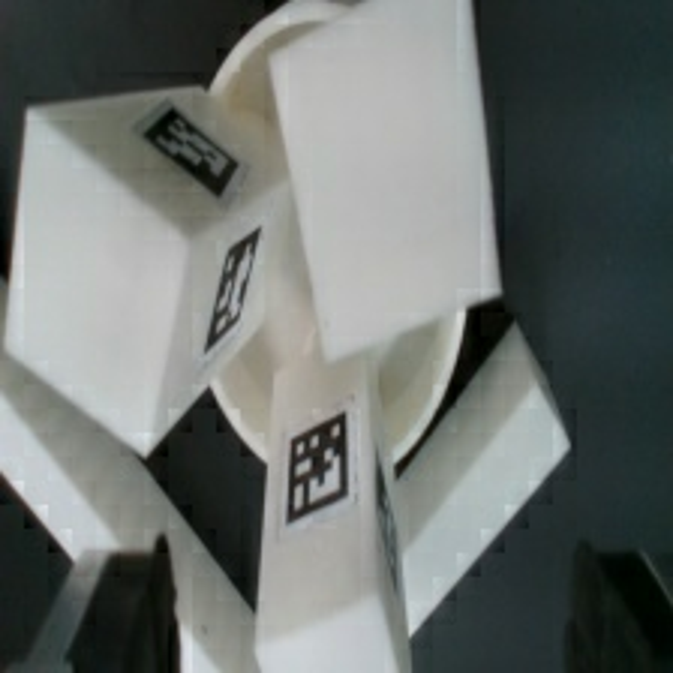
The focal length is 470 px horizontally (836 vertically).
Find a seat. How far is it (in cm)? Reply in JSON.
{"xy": [301, 61], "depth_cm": 8.4}
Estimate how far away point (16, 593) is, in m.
0.255
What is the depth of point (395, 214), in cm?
8.8
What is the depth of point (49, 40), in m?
0.183
